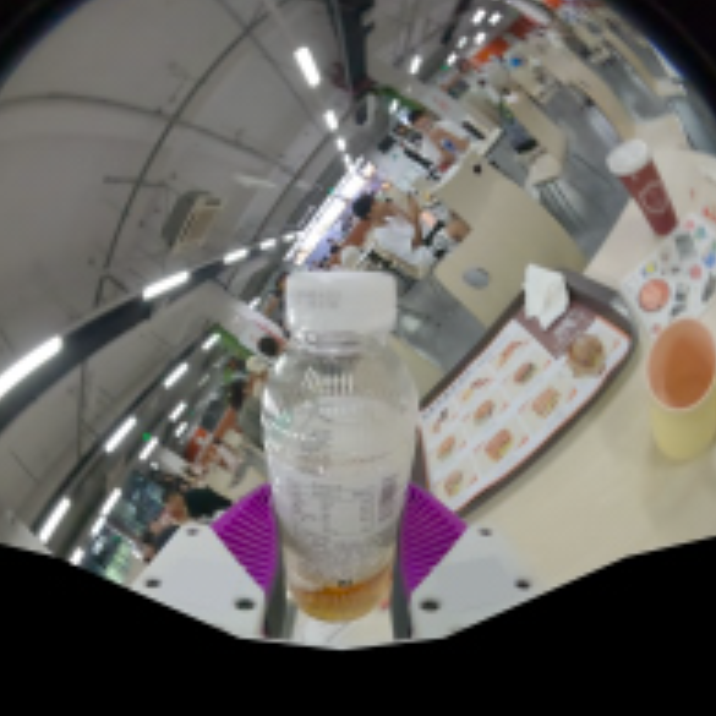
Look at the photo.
Input: How far away from the viewer does the spot at pixel (262, 211) sit?
Output: It's roughly 6.59 metres from the lens.
Input: The spot at pixel (317, 409) and the spot at pixel (501, 387): how much farther off is the second one?
Output: By about 0.37 metres.
Input: How distant is the spot at pixel (104, 262) from the spot at pixel (501, 387)?
Output: roughly 4.55 metres
Input: Let me check the distance from the spot at pixel (78, 413) to the spot at pixel (262, 211).
Output: 5.79 metres
Input: If I'm looking through this camera, how far away is the spot at pixel (607, 280)?
Output: I'd estimate 0.35 metres.
Input: how far is it the spot at pixel (607, 280) to the spot at pixel (372, 93)
Output: Just about 7.98 metres.
Input: Of the spot at pixel (372, 93) and the spot at pixel (78, 413), which one is farther from the camera?
Output: The spot at pixel (372, 93) is farther.
Input: How far back from the lens is the spot at pixel (104, 262)?
Output: Roughly 3.05 metres from the viewpoint.
